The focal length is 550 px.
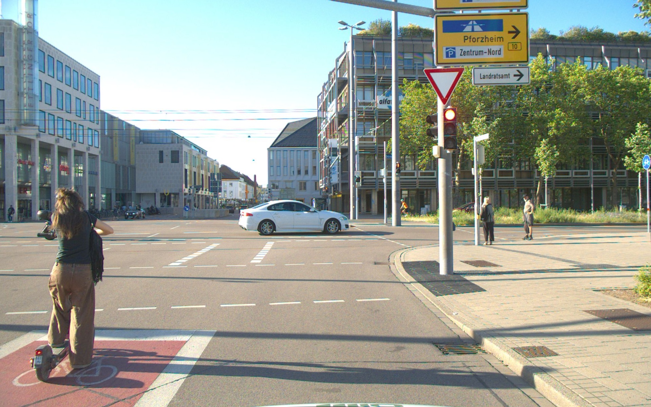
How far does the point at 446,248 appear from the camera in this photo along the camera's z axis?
1703 cm

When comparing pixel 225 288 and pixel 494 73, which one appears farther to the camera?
pixel 494 73

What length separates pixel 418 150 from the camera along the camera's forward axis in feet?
193

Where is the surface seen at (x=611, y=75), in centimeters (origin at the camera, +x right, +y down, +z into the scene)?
(3074, -1308, 6003)

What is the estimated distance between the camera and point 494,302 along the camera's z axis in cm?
806

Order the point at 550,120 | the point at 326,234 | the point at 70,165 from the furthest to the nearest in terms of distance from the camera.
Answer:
the point at 70,165 > the point at 550,120 > the point at 326,234

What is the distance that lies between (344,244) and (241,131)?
17.0 m

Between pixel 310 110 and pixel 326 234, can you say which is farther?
pixel 310 110

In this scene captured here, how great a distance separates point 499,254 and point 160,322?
33.9 feet

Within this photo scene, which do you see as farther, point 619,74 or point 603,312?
point 619,74

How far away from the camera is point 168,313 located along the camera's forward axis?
7415 mm

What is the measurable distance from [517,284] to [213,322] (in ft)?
17.8

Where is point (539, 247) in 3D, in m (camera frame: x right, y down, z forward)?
(6.41, 1.39, 16.78)

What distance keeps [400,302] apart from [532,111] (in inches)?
2585

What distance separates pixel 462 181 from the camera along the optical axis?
67.5 m

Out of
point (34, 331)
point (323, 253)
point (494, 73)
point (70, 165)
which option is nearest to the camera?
point (34, 331)

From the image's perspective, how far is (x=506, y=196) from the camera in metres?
72.8

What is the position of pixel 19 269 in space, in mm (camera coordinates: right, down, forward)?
(-6741, 1438, 11870)

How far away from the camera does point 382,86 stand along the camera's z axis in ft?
221

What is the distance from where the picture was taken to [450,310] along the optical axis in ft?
25.3

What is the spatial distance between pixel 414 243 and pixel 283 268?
852 centimetres

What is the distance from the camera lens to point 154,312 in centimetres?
750

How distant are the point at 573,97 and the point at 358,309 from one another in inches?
2446
